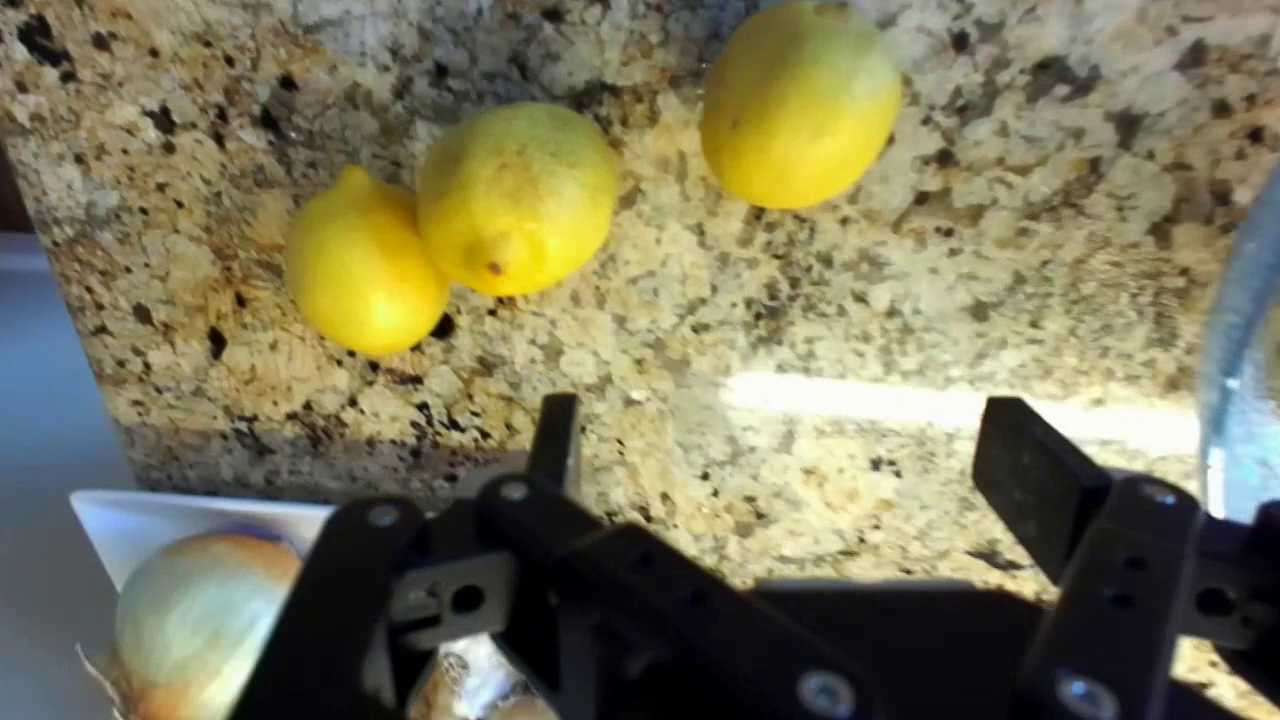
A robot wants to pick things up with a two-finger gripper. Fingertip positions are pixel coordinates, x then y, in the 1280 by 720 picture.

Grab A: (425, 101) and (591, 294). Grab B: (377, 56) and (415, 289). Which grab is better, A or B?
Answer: A

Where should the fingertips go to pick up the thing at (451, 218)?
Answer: [[429, 97], [609, 279]]

